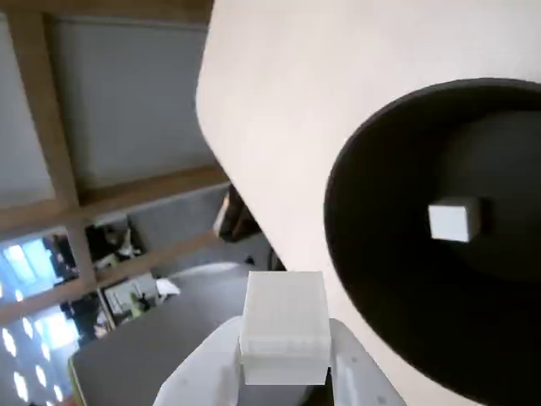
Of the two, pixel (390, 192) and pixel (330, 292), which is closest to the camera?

pixel (390, 192)

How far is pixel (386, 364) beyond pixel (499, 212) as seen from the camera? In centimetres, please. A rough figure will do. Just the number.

10

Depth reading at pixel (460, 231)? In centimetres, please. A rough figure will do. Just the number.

18

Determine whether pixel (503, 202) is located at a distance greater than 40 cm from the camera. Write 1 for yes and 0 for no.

0

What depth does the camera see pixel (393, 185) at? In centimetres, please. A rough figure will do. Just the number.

19

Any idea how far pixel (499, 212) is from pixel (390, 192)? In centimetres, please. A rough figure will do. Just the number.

6

